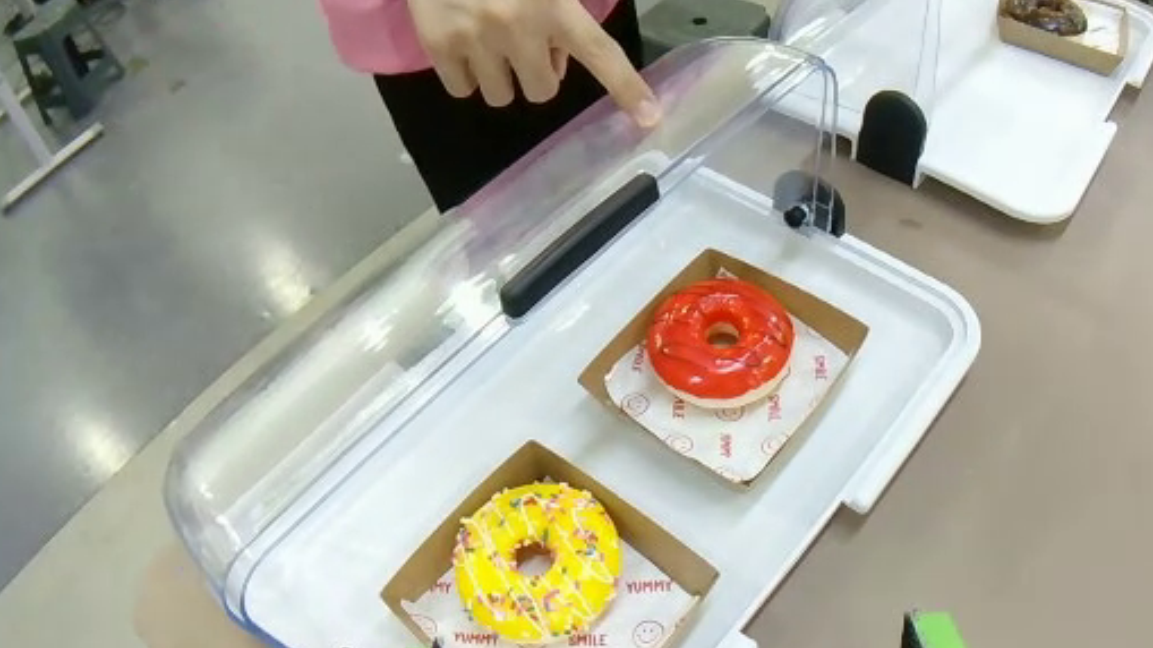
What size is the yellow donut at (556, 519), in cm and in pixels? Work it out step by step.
True size ≈ 9.1 cm
Opposite edges: (454, 563), (619, 563)
Apparent size = 619 − 454 = 165 px
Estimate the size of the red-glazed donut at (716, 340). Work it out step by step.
True size ≈ 9.0 cm
Opposite edges: (646, 343), (791, 343)
Apparent size = 791 − 646 = 145 px
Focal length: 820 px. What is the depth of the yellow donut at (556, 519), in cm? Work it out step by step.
Depth = focal length × true size ÷ apparent size = 820 × 9.1 ÷ 165 = 45.2 cm
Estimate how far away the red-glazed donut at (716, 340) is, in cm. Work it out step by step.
Depth = focal length × true size ÷ apparent size = 820 × 9.0 ÷ 145 = 50.9 cm
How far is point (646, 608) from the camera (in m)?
0.447
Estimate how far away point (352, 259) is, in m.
1.871
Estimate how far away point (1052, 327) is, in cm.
54.5
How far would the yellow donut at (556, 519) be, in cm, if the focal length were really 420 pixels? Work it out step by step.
Depth = focal length × true size ÷ apparent size = 420 × 9.1 ÷ 165 = 23.2 cm
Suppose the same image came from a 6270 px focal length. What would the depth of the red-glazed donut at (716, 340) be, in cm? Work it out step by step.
Depth = focal length × true size ÷ apparent size = 6270 × 9.0 ÷ 145 = 389.2 cm
